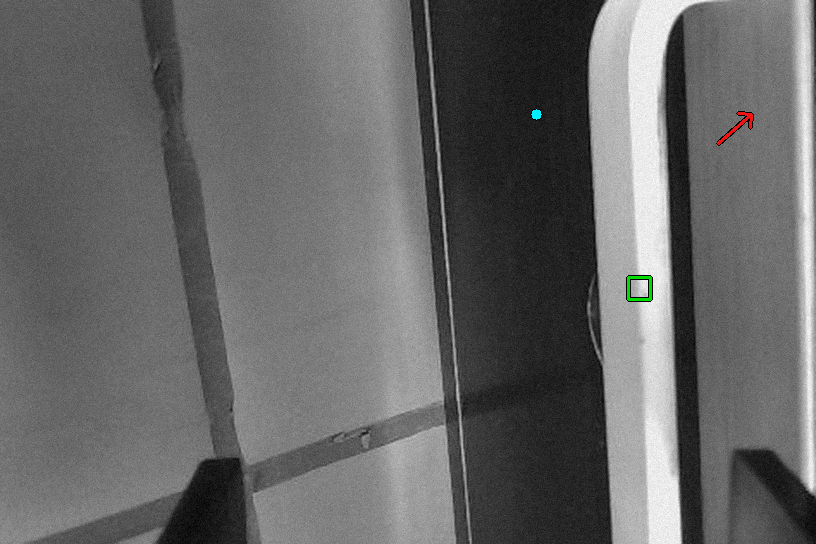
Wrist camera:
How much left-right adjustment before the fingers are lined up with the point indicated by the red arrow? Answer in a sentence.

Compared with the fingertips, the point indicated by the red arrow sits off to the side by 5.1 centimeters to the right.

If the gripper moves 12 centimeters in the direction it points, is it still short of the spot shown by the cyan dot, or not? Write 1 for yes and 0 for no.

0

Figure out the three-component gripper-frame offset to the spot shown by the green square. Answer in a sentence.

To bring the fingertips to the spot shown by the green square, the gripper must move 2.8 centimeters to the right, 4.0 centimeters up and 1.1 centimeters back.

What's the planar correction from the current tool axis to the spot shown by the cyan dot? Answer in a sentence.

To line the gripper up with the spot shown by the cyan dot, it should move 2.1 centimeters to the right and 7.0 centimeters up.

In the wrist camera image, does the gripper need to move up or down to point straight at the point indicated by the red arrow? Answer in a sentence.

To point straight at the point indicated by the red arrow, the robot's hand shifts in its camera picture up.

